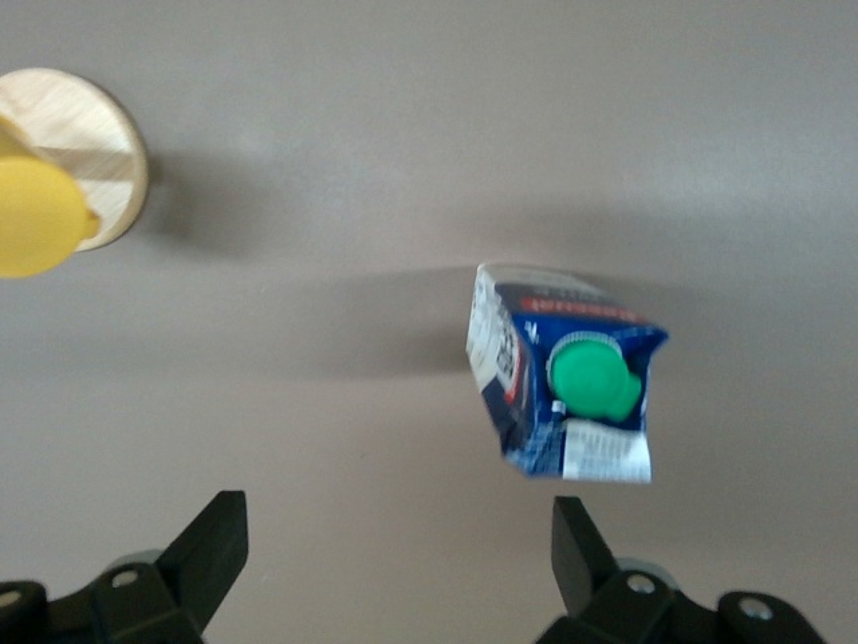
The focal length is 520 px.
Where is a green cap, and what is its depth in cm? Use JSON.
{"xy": [591, 379], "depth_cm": 22.1}
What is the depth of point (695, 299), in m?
0.414
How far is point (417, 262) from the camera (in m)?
0.410
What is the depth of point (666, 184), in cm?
39.4
